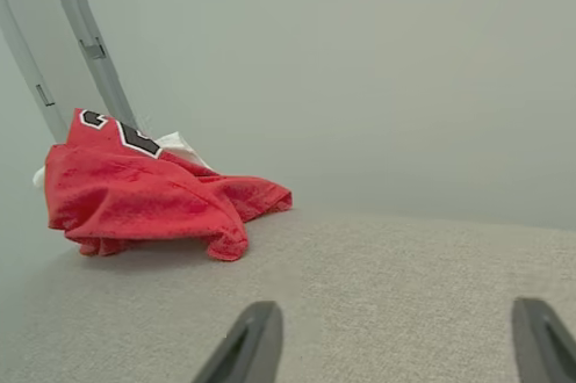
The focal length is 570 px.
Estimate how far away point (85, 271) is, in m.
0.513
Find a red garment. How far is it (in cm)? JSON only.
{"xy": [129, 193], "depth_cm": 44.7}
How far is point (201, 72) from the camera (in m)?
0.914
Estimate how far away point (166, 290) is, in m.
0.442
